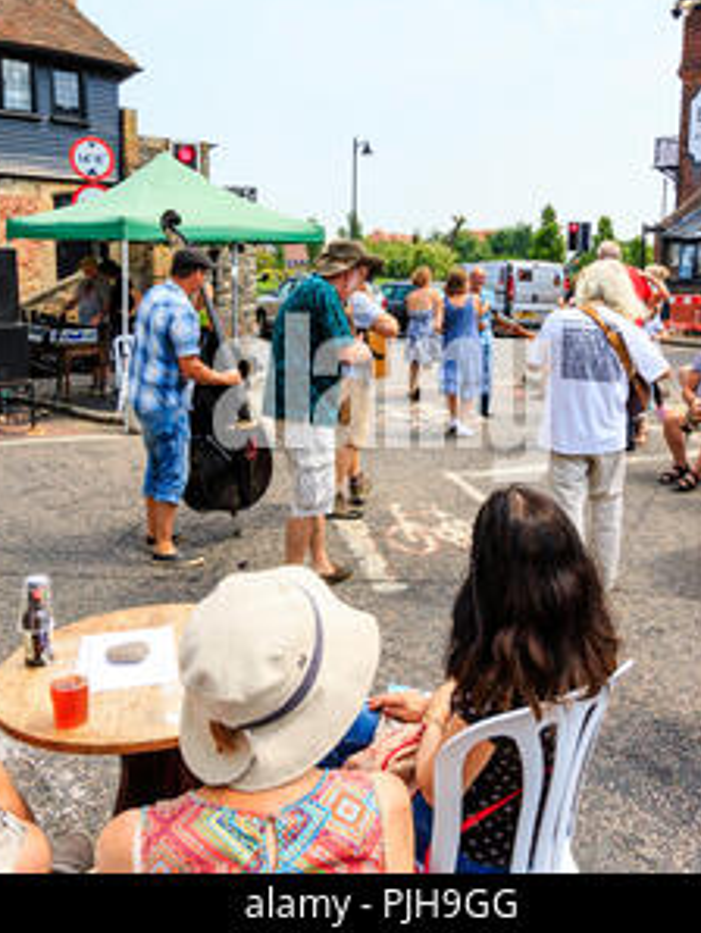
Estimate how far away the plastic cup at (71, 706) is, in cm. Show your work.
Edge pixels: (70, 675), (70, 730)
Actual span ≈ 14.0 cm
Span in pixels = 730 − 675 = 55 px
Focal length ≈ 900 px
Distance from the camera = focal length × actual span ÷ span in pixels = 900 × 14.0 ÷ 55 = 229.1 cm
